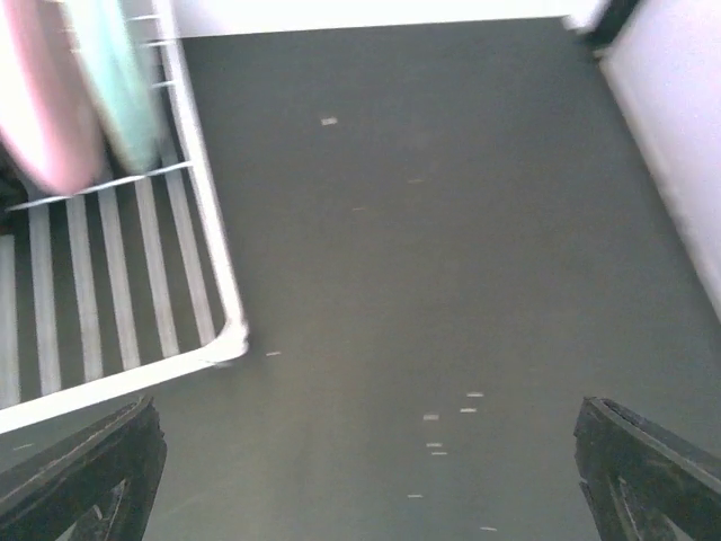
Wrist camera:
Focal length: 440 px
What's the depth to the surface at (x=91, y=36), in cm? 28.6cm or so.
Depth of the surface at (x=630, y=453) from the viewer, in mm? Depth: 75mm.
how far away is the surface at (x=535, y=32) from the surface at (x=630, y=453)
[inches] ~22.9in
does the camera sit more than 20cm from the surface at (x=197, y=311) Yes
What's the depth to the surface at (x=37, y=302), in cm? Depth: 37.6cm.
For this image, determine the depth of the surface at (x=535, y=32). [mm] Close to 529mm.
